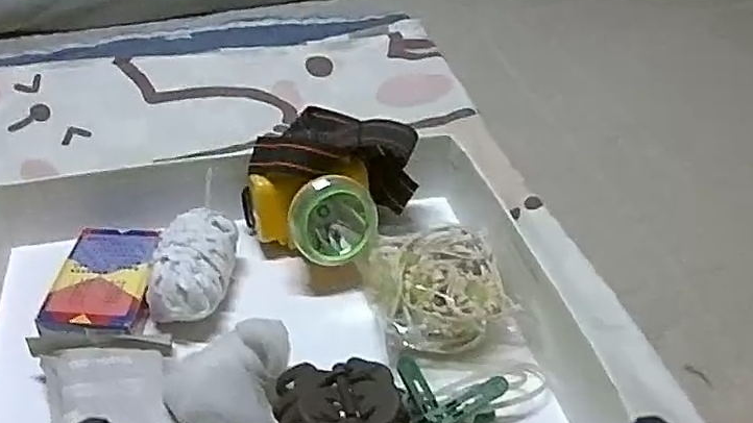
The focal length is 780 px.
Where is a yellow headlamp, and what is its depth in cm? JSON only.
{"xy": [316, 214], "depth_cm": 43.8}
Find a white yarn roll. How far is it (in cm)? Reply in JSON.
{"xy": [196, 278], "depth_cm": 41.4}
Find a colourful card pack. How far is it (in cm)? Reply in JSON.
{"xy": [102, 294], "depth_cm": 42.3}
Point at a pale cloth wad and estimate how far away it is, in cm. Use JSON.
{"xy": [233, 386], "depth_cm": 34.5}
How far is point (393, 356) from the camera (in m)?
0.414
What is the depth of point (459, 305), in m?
0.409
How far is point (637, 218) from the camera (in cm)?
54.4
